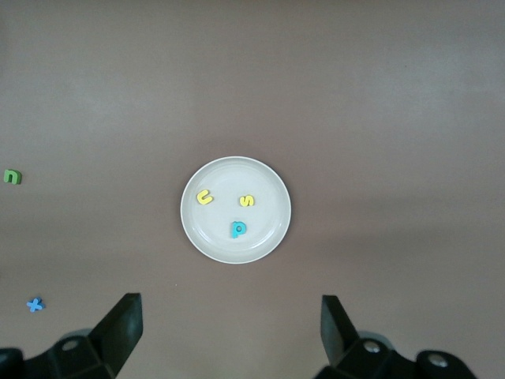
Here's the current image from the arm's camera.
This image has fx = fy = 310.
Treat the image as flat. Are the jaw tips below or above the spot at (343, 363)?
The jaw tips appear above the spot at (343, 363) in the image.
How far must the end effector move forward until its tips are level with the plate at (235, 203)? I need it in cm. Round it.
Around 40 centimeters to go.
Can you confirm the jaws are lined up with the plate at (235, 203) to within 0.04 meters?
yep
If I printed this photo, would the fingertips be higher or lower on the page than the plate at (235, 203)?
The fingertips are lower in the photo.
